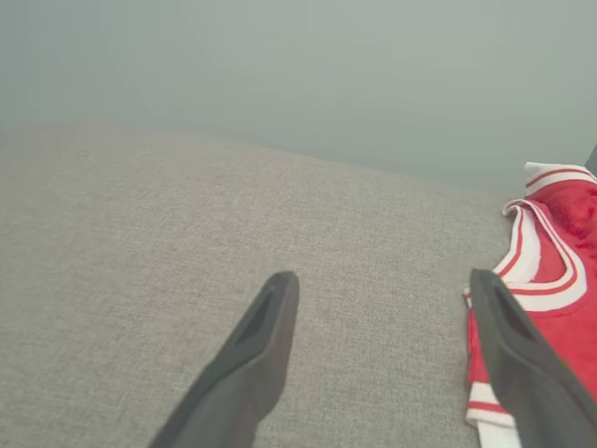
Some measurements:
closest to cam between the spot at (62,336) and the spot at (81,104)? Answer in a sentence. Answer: The spot at (62,336) is in front.
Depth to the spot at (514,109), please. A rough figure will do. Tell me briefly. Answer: Approximately 0.60 m.
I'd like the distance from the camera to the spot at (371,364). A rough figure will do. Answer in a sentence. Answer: The depth is 0.20 m.
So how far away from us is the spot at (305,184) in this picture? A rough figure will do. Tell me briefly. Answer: 0.37 m, roughly.
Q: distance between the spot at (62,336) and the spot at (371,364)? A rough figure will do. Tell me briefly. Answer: Around 0.14 m.
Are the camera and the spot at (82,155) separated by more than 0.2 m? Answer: yes
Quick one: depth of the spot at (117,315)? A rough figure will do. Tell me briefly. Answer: Somewhere near 0.23 m.
